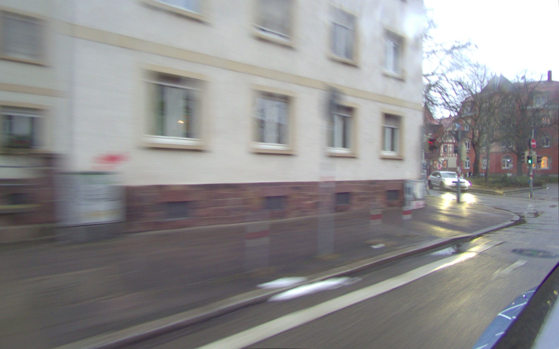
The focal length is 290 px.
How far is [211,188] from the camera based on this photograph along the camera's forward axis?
7080 mm

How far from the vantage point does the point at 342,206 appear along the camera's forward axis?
31.2 ft

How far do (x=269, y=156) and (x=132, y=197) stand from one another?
11.7 feet

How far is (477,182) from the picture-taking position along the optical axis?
26699mm

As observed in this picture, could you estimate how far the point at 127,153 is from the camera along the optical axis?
242 inches

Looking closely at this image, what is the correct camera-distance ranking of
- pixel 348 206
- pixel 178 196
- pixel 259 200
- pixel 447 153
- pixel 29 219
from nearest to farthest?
pixel 29 219 → pixel 178 196 → pixel 259 200 → pixel 348 206 → pixel 447 153

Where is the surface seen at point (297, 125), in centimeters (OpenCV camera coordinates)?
(64, -130, 856)

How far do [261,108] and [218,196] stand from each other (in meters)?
2.89

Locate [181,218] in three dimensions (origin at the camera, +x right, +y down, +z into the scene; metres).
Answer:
(-2.18, 1.06, 6.70)

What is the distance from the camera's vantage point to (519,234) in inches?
291

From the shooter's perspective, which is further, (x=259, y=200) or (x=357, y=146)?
(x=357, y=146)

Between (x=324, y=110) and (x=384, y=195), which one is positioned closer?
(x=324, y=110)

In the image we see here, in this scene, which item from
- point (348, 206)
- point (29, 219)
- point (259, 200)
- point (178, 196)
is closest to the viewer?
point (29, 219)

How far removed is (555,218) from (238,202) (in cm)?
1104

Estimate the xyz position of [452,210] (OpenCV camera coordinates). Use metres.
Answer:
(6.73, 1.43, 10.99)

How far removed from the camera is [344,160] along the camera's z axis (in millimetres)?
9622

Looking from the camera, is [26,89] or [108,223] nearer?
[108,223]

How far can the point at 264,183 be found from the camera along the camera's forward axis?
7886 mm

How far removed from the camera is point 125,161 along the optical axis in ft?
20.1

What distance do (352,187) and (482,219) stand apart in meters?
4.28

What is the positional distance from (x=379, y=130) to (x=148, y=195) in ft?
26.5

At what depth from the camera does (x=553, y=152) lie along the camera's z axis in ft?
179

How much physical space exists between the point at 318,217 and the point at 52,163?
643 centimetres
